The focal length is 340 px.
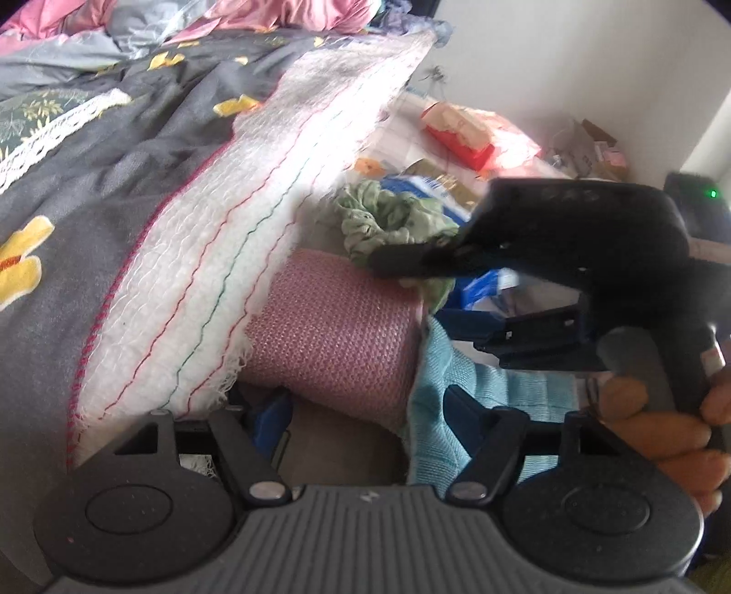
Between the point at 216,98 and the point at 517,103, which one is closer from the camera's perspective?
the point at 216,98

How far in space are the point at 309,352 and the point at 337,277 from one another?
0.042m

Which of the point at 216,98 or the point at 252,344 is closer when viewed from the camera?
the point at 252,344

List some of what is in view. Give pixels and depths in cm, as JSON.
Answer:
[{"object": "grey quilt", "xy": [91, 191], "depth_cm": 14.1}, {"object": "red tissue pack", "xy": [462, 132], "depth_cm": 39.3}, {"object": "white stitched blanket", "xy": [255, 237], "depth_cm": 15.1}, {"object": "folded pink cloth", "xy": [339, 334], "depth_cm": 15.2}, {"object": "scrunchie", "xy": [389, 220], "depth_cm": 18.9}, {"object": "teal cloth", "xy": [437, 439], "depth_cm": 13.4}]

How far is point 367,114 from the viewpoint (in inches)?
12.12

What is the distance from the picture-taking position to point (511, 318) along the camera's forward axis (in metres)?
0.184

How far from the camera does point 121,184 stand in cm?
15.1

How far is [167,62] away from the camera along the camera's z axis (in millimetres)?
366

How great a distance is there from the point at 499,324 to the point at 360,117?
22.5 centimetres

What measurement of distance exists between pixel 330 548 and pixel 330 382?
0.099 metres

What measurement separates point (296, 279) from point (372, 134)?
0.291 meters

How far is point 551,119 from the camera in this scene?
59.40 inches

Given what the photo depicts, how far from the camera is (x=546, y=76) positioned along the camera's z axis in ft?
4.337

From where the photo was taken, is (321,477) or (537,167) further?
(537,167)

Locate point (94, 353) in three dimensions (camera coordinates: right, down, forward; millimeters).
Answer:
(-96, 14, 90)

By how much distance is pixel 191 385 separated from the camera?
0.352 feet

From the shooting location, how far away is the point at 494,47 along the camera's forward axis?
129.0 centimetres

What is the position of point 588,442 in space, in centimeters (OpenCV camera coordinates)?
(6.1, 3.6, 7.5)
